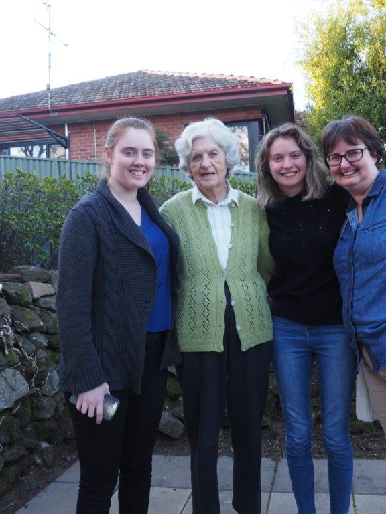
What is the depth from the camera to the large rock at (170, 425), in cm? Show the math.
Edges: (161, 416), (184, 432)
Real size across the view ≈ 21.9 cm
Size in the image = √((184 − 161)² + (432 − 416)²) = 28 px
Focal length ≈ 480 px
Depth = focal length × real size ÷ size in the image = 480 × 21.9 ÷ 28 = 375.4 cm
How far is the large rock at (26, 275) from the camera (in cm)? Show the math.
Edges: (7, 273), (51, 274)
Real size across the view ≈ 32.0 cm
Size in the image = √((51 − 7)² + (274 − 273)²) = 44 px
Depth = focal length × real size ÷ size in the image = 480 × 32.0 ÷ 44 = 349.1 cm
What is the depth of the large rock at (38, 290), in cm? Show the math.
Edges: (29, 290), (55, 290)
Real size across the view ≈ 18.7 cm
Size in the image = 55 − 29 = 26 px
Depth = focal length × real size ÷ size in the image = 480 × 18.7 ÷ 26 = 345.2 cm
